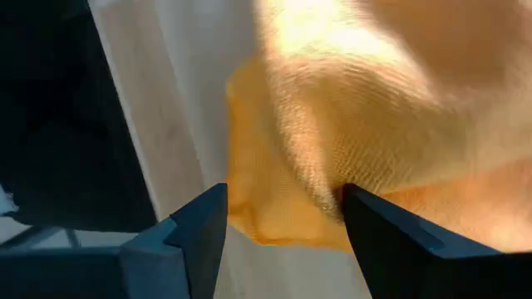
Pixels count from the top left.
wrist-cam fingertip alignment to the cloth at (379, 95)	Right 3 centimetres; up 4 centimetres
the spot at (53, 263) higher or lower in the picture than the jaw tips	Lower
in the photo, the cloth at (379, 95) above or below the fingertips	Above
